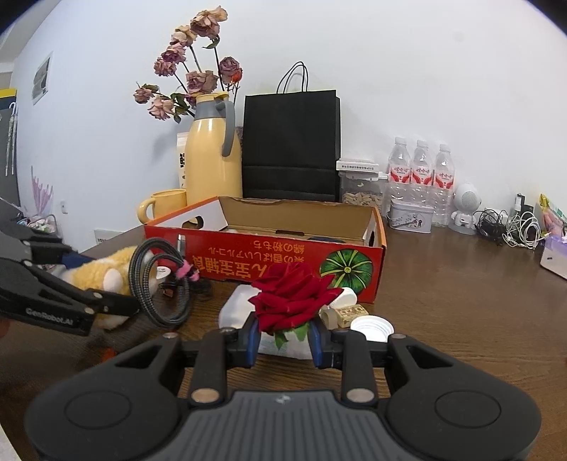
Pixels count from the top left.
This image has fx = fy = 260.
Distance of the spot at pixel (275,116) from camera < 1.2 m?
Yes.
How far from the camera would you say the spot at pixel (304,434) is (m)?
0.044
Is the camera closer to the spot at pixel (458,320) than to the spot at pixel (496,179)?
Yes.
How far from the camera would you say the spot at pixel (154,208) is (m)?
0.589
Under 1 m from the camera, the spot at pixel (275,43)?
Yes.
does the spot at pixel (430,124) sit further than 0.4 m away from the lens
Yes.
